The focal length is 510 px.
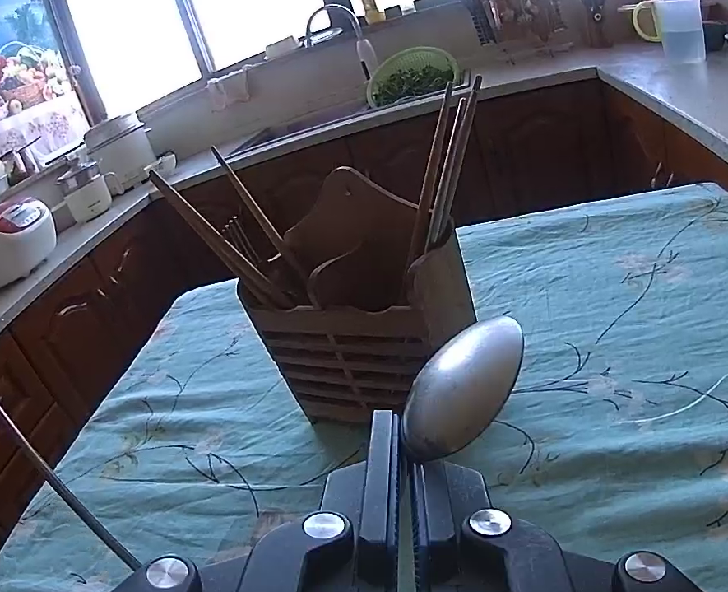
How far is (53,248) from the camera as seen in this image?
49.82 inches

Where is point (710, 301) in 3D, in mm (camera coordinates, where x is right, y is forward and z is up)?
(275, 335, -5)

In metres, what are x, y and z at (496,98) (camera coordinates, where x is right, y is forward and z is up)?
(0.340, 1.217, 0.515)

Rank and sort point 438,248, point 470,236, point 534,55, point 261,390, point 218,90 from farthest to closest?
point 218,90 > point 534,55 > point 470,236 > point 261,390 > point 438,248

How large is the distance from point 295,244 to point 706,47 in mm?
1230

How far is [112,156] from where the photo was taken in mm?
1698

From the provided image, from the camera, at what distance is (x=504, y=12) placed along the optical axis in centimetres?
158.6

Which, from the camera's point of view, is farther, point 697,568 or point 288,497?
point 288,497

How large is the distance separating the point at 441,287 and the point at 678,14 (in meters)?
1.056

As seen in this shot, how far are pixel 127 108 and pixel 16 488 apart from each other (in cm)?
199.6

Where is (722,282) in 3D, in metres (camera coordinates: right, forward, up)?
(0.299, 0.347, 0.011)

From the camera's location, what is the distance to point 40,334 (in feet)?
3.507

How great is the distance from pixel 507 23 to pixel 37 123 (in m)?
2.002

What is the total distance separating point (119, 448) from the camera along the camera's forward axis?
1.457 feet

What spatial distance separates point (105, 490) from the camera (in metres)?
0.395

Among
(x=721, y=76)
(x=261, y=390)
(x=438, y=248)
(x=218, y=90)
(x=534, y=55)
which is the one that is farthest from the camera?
(x=218, y=90)

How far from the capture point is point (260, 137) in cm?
179.5

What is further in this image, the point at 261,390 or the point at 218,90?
the point at 218,90

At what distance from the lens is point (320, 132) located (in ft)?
4.472

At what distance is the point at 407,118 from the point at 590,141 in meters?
0.502

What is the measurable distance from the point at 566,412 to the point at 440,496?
25.4 cm

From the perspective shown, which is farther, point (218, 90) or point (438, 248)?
point (218, 90)

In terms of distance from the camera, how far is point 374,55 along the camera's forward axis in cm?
171.8
